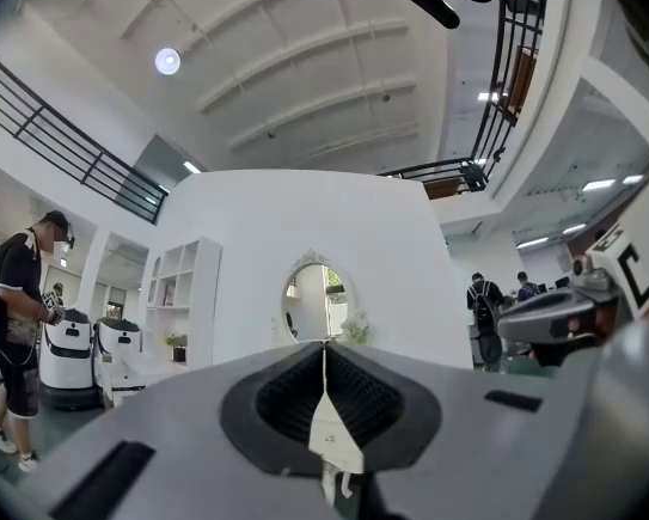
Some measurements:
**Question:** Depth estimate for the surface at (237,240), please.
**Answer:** In camera coordinates, the surface at (237,240) has a depth of 1.61 meters.

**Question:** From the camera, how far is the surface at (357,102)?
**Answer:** Seen from the camera, the surface at (357,102) lies at a depth of 3.69 meters.

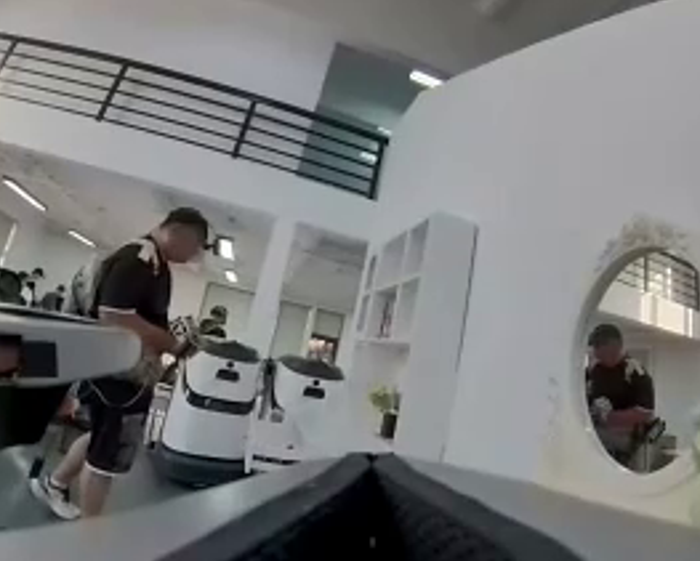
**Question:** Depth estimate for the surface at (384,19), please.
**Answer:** In camera coordinates, the surface at (384,19) has a depth of 4.62 meters.

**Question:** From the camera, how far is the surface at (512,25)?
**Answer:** Seen from the camera, the surface at (512,25) lies at a depth of 4.85 meters.

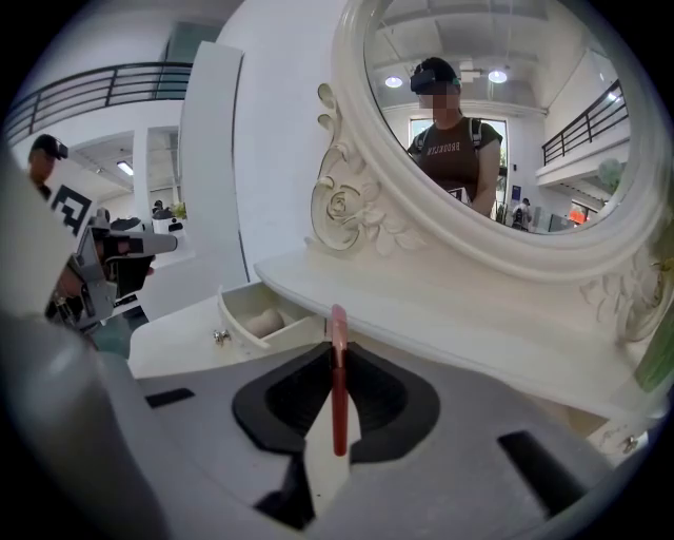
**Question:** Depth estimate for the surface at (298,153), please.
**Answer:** In camera coordinates, the surface at (298,153) has a depth of 0.35 meters.

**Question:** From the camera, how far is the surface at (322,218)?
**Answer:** Seen from the camera, the surface at (322,218) lies at a depth of 0.29 meters.

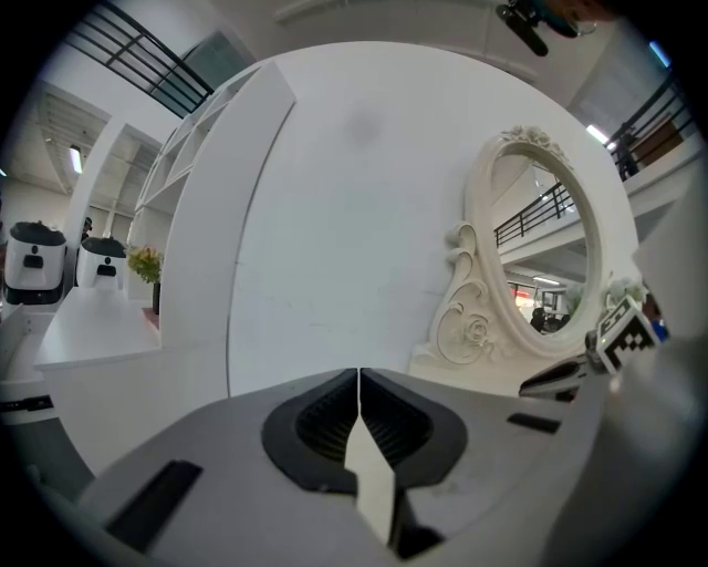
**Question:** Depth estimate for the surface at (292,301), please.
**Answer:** In camera coordinates, the surface at (292,301) has a depth of 0.46 meters.

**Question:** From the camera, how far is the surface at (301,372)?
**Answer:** Seen from the camera, the surface at (301,372) lies at a depth of 0.44 meters.

